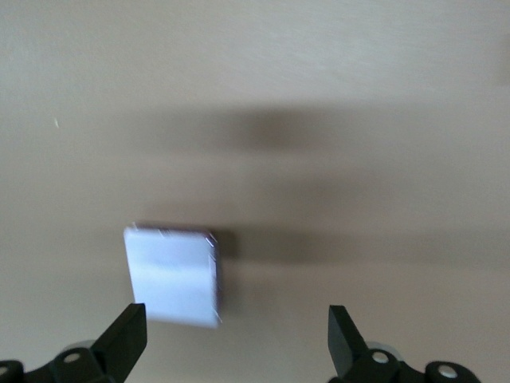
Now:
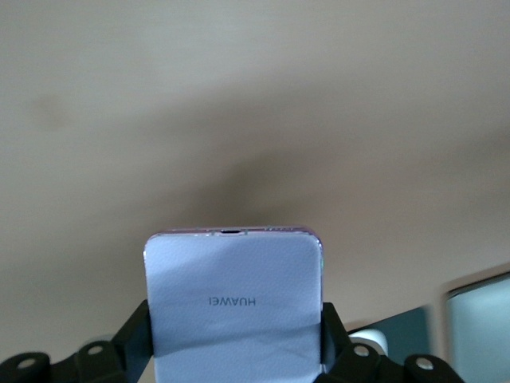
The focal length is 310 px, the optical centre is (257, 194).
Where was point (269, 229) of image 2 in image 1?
moved
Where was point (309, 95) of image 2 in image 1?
out of view
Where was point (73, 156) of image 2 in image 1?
[498, 122]
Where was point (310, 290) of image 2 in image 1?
moved
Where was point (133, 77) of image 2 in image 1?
out of view
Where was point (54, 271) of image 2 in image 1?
[355, 264]
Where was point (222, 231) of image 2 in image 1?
moved
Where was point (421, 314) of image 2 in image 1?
out of view
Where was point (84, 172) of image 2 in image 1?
[496, 149]
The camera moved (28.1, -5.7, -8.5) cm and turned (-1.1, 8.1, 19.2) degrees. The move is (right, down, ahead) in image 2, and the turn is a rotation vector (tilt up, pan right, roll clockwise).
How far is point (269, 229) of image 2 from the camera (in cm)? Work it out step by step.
Match in image 1: it moved, so can't triangulate
Depth ≈ 12.7 cm
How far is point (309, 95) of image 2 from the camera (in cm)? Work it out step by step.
Match in image 1: out of view, so can't triangulate
Depth ≈ 30.6 cm
